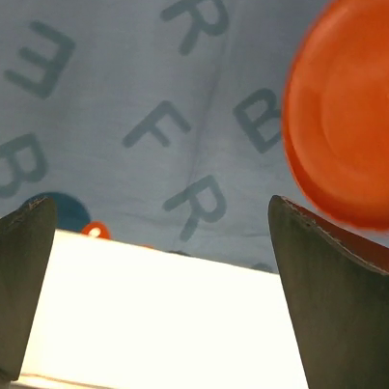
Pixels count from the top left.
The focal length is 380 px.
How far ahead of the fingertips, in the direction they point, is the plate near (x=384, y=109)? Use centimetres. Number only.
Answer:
10.7
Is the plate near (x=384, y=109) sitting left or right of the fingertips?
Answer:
right
